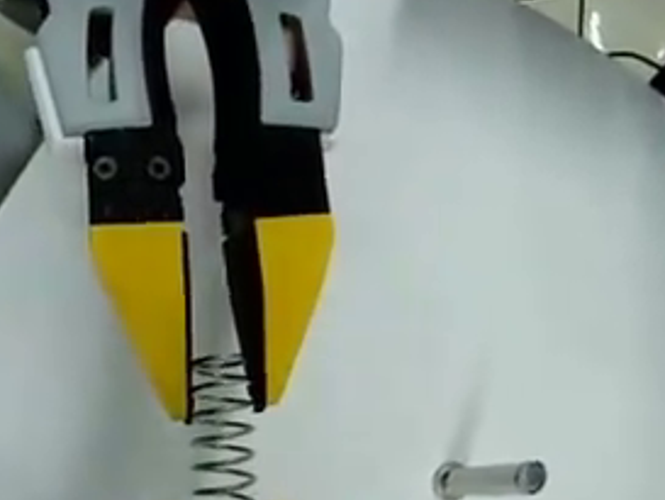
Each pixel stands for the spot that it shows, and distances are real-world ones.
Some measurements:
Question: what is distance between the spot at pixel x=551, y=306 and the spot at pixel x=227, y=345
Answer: My estimate is 17cm.

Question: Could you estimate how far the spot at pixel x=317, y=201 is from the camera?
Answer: Approximately 13cm.

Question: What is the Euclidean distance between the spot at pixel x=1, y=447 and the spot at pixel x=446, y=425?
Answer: Around 18cm.

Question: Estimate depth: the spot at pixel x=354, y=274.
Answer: It's 23cm away.

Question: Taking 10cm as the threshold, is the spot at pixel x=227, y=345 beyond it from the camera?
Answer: Yes.

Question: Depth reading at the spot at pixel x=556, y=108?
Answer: Somewhere near 33cm.

